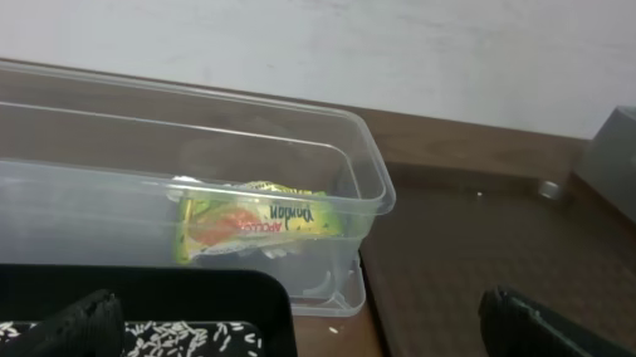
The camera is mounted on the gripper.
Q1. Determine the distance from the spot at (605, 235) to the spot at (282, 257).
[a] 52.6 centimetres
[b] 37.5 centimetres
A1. b

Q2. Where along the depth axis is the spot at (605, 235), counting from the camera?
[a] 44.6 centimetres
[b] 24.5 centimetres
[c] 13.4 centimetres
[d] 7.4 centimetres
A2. a

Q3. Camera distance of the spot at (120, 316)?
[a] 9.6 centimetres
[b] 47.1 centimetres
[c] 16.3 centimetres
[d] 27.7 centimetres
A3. a

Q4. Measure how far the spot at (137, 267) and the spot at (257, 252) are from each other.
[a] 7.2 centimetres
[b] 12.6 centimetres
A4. a

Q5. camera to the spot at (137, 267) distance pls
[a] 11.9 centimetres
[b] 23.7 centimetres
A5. b

